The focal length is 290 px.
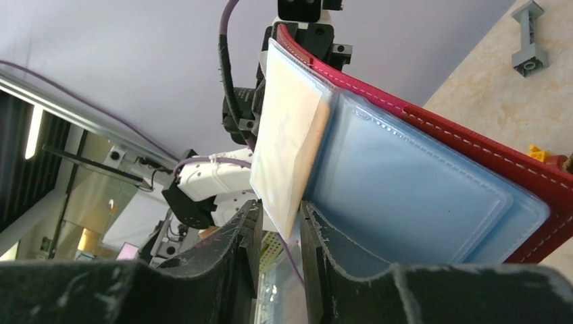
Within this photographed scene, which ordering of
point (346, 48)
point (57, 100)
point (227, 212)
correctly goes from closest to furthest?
point (346, 48) → point (227, 212) → point (57, 100)

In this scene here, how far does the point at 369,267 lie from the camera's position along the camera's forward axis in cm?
6.8

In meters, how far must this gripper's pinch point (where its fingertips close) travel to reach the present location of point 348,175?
0.04

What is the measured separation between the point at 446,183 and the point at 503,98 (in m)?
0.49

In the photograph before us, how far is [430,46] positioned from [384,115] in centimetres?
66.1

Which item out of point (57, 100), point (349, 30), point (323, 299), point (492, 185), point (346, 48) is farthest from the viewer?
point (57, 100)

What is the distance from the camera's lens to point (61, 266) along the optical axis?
3.3cm

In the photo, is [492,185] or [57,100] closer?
[492,185]

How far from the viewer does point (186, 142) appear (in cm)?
79.5

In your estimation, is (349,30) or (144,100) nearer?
(349,30)

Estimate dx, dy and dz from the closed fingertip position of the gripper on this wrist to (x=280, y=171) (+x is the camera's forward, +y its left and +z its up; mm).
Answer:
(1, -1, 17)

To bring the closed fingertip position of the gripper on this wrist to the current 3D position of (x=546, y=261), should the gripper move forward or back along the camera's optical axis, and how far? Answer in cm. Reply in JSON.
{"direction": "forward", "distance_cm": 17.1}

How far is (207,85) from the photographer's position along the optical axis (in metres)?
0.71

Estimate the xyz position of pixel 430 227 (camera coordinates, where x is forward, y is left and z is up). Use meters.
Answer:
(0.105, -0.052, -0.023)

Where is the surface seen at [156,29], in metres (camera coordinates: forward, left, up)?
(0.645, 0.290, 0.300)

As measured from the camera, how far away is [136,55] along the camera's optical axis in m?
0.68

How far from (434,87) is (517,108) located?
0.892ft

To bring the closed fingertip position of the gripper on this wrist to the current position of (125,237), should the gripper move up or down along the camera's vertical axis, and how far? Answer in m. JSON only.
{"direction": "down", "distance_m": 0.702}

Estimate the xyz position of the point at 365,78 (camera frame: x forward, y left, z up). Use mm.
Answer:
(691, -188, 202)

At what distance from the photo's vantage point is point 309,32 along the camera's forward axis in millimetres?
240

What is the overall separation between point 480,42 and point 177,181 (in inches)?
25.33

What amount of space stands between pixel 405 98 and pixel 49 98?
887 mm

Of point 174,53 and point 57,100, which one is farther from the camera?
point 57,100

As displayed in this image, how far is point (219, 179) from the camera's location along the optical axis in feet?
1.46

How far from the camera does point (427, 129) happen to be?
10.2 centimetres

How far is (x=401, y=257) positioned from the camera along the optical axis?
4.63 inches

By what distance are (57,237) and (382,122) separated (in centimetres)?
466.9
